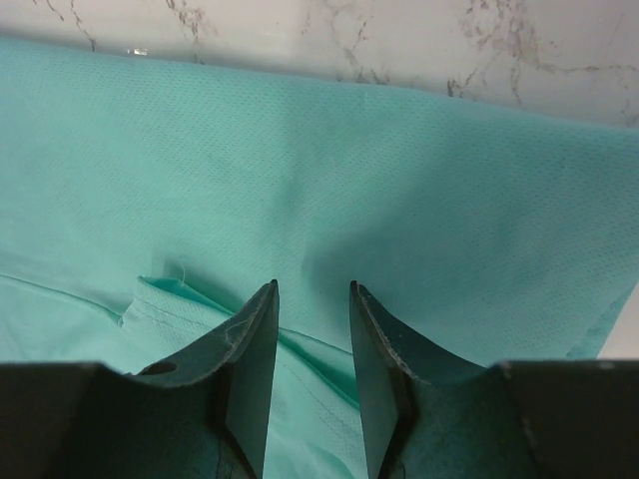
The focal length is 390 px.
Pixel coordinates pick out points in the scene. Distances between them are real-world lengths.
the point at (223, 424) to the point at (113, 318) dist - 0.186 metres
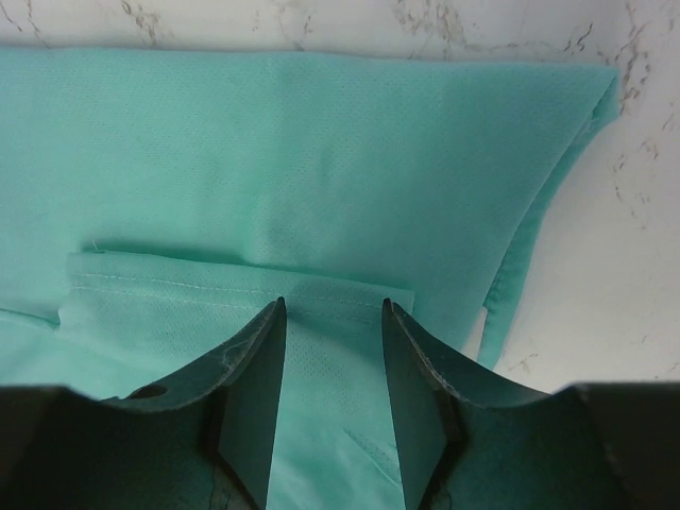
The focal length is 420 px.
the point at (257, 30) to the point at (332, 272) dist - 0.093 metres
